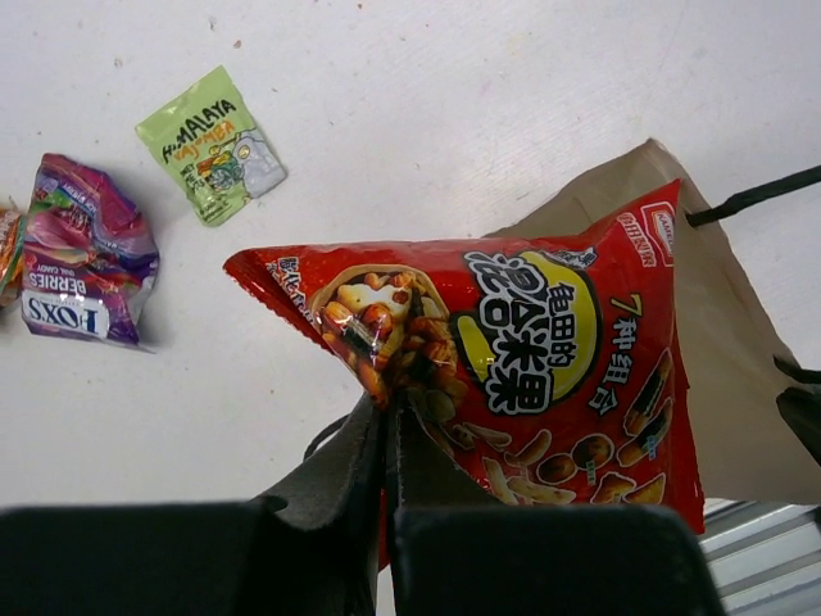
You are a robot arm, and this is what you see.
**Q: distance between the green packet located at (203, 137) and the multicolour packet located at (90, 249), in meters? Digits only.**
0.13

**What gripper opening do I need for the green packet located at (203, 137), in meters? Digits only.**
0.08

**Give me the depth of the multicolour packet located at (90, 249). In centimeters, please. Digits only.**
40

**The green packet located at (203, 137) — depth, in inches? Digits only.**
16

